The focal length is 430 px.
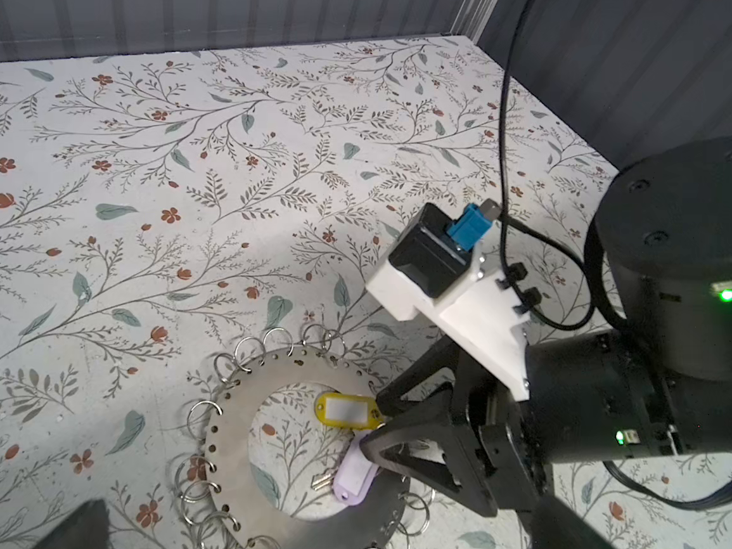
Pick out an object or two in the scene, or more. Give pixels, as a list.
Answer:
- keyring (321, 541)

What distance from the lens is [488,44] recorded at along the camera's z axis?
2.659 ft

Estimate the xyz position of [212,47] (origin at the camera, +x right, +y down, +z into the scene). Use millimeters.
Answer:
(-207, -284, 554)

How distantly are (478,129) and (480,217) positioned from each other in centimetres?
43.9

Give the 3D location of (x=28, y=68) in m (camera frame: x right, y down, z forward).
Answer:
(-0.347, -0.198, 0.402)

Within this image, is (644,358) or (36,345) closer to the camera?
(644,358)

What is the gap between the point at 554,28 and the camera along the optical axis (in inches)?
28.28

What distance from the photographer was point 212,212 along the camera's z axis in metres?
0.375

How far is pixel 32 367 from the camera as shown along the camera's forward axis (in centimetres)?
25.3

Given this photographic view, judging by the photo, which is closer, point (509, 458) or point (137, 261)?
point (509, 458)

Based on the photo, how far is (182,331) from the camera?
301 millimetres

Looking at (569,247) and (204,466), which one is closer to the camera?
(204,466)

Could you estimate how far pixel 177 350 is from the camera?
0.292m

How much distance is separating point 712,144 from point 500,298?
97 millimetres

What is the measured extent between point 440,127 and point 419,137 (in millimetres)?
46

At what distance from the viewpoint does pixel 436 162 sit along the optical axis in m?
0.527

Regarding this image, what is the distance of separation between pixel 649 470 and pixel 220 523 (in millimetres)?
333

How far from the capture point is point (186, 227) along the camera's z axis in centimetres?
35.5
